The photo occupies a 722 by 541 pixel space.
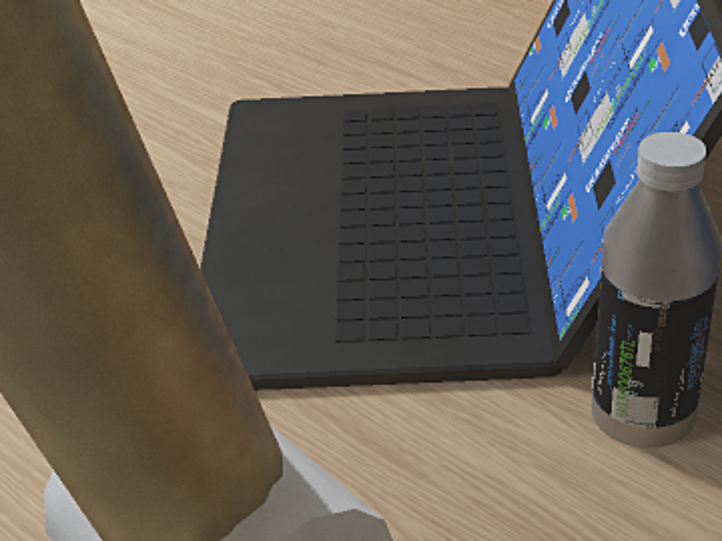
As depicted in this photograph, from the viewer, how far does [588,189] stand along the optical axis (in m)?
0.71

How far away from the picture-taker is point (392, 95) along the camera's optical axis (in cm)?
93.2

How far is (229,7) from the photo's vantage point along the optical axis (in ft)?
3.61

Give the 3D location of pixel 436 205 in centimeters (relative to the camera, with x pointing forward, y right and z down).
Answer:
(81.0, 4.9, -4.2)

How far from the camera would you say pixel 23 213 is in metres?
0.31

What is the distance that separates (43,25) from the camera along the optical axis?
0.30m

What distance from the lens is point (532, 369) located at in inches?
26.87

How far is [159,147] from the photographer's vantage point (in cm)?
91.6

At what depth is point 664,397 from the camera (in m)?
0.62
